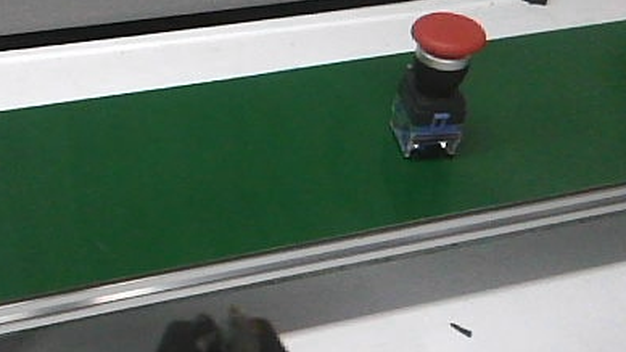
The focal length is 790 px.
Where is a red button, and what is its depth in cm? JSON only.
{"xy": [446, 34], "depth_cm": 40.7}
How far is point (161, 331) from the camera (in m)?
0.44
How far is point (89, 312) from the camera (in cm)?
38.1
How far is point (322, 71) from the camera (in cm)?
50.8
